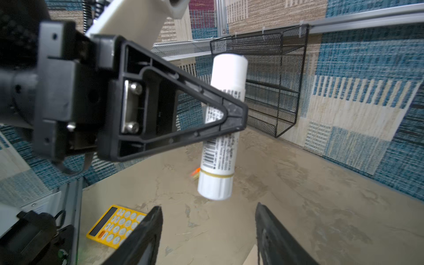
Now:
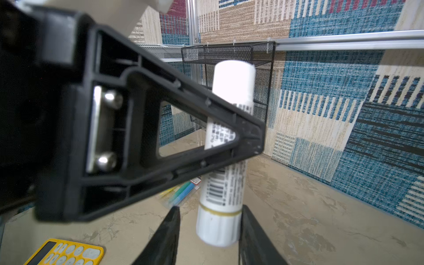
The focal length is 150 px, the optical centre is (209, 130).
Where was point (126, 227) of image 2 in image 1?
[167, 202]
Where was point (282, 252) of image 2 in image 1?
[310, 237]
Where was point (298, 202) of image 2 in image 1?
[331, 193]
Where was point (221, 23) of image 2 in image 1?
[249, 11]
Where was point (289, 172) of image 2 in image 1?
[323, 163]
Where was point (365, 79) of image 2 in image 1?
[423, 57]
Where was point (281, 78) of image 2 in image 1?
[316, 63]
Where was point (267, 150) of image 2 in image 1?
[299, 140]
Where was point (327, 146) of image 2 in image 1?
[371, 135]
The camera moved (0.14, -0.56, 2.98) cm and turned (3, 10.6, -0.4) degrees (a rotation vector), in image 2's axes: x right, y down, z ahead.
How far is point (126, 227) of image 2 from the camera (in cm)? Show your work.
Same point in image 1: (167, 202)
Lens distortion: small, but non-square pixels can throw off triangulation
Depth: about 37.0 cm
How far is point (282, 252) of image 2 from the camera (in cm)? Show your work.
Same point in image 1: (310, 237)
Lens distortion: small, but non-square pixels can throw off triangulation
Depth: about 31.6 cm
